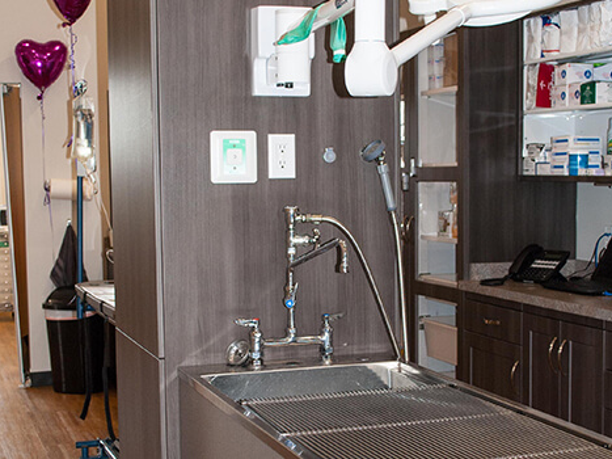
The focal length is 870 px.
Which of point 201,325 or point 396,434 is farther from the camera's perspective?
point 201,325

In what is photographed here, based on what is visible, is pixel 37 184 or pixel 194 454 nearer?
pixel 194 454

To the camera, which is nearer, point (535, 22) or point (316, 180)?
point (316, 180)

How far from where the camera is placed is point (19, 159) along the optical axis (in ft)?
19.6

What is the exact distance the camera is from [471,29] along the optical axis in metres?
4.30

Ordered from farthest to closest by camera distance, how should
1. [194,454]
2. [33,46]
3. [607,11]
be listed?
1. [33,46]
2. [607,11]
3. [194,454]

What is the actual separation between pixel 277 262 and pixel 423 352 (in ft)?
9.11

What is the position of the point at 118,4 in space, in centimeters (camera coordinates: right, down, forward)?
(-58, -70, 273)

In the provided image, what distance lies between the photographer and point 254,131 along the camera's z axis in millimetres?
2432

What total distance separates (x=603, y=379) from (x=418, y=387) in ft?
4.76

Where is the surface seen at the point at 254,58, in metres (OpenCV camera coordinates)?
(-0.14, -0.46, 2.38)

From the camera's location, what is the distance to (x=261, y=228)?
2449mm

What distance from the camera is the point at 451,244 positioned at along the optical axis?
4.98 metres

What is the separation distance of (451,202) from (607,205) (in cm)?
83

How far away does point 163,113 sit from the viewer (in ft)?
7.67

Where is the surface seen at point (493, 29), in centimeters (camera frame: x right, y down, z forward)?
(93, -99, 432)

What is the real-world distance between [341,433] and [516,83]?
9.80ft

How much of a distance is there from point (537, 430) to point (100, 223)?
15.7ft

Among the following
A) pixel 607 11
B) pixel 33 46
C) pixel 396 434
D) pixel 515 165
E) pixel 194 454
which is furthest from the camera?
pixel 33 46

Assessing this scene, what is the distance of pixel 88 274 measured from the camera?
241 inches

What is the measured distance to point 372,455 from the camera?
1.59 meters

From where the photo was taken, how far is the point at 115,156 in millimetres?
2855

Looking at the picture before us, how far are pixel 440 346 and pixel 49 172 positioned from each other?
9.54 feet
